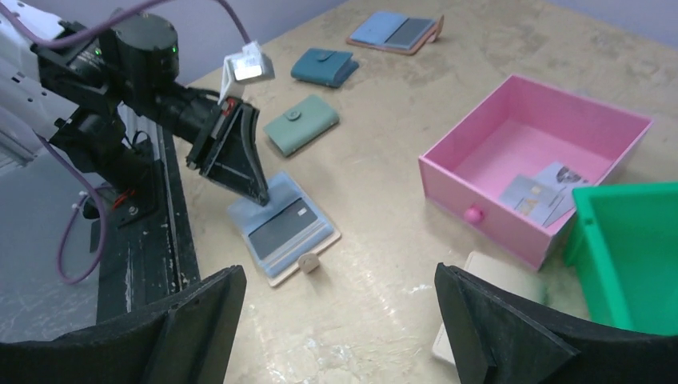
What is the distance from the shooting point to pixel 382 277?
0.386m

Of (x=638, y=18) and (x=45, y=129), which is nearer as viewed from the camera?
(x=45, y=129)

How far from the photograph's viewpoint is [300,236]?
1.400 ft

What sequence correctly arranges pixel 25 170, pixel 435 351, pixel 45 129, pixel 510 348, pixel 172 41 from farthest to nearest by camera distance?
pixel 25 170
pixel 45 129
pixel 172 41
pixel 435 351
pixel 510 348

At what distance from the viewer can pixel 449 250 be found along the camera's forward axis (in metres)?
0.383

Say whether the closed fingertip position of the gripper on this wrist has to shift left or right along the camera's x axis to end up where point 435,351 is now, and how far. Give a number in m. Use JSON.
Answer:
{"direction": "right", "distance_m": 0.080}

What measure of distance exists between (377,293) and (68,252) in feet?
1.666

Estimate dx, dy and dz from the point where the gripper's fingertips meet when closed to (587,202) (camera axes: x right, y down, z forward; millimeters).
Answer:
(207, -30, 143)

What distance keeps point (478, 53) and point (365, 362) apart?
1.653 ft

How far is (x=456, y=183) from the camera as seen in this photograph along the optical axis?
13.79 inches

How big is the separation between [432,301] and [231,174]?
0.277 m

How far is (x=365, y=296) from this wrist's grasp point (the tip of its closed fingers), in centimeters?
24.6

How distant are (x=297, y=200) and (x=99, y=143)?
306 mm

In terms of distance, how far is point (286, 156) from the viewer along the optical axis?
54.8 cm

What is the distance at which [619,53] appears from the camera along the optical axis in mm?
487

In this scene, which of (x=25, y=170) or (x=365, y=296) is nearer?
(x=365, y=296)

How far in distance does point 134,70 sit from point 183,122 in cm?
7.2

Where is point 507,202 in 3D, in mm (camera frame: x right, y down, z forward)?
(184, 7, 393)

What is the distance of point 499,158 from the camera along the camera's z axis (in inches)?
16.98

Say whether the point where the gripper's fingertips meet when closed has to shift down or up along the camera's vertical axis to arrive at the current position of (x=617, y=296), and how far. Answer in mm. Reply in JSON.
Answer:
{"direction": "down", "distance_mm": 35}

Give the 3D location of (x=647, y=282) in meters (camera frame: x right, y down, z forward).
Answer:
(0.275, 0.078, 0.312)

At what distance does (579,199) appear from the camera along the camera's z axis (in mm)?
293

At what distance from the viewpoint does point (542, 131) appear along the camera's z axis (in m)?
0.435

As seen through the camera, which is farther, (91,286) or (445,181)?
(91,286)

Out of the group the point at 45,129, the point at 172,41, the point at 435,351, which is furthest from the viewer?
the point at 45,129

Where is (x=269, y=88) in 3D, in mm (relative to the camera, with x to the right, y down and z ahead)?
(-147, -210, 677)

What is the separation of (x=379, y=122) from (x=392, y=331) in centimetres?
31.1
